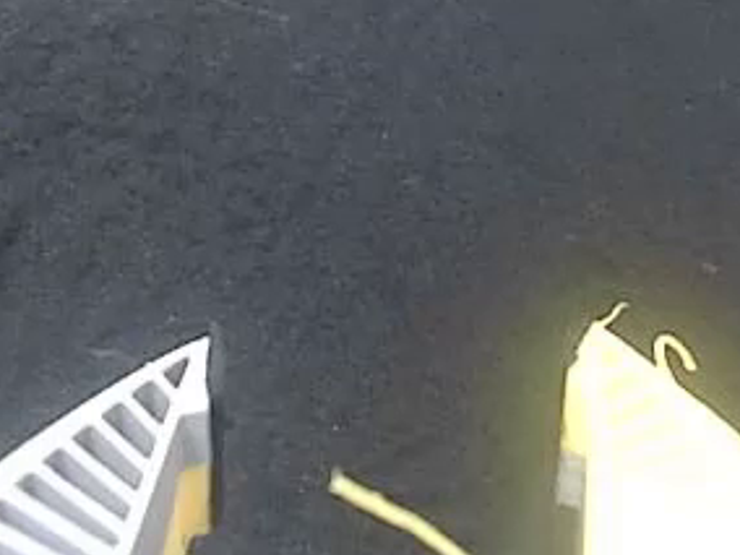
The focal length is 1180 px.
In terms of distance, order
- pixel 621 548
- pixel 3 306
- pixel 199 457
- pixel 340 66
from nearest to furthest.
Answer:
pixel 621 548 → pixel 199 457 → pixel 3 306 → pixel 340 66

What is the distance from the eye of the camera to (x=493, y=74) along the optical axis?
1.144ft

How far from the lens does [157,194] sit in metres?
0.291

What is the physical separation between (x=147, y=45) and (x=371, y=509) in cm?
14.1

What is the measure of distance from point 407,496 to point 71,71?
14.0cm

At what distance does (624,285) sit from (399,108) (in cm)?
7.8

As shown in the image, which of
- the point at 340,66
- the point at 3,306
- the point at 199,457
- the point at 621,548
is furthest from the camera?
the point at 340,66

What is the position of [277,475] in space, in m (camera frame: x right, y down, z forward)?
(-0.020, 0.042, 0.259)

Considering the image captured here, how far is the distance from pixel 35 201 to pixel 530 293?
0.125 metres

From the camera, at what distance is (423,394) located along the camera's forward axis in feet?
0.917

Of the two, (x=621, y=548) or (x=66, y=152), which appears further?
(x=66, y=152)

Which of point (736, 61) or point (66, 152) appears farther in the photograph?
point (736, 61)

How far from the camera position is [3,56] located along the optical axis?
30.3 cm

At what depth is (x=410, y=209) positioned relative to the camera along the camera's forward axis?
310mm

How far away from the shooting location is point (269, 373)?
27.2 cm

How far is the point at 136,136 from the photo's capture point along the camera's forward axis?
300 mm

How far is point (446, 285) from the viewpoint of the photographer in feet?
0.981

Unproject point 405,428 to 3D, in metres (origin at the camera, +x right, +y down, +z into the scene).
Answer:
(0.008, 0.034, 0.273)

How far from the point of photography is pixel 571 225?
32.2 centimetres

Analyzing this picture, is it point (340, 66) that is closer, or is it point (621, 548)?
point (621, 548)

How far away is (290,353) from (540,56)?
0.453 feet

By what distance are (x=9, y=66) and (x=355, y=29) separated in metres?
0.101

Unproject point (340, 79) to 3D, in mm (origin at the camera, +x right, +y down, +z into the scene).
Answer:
(-8, -56, 331)
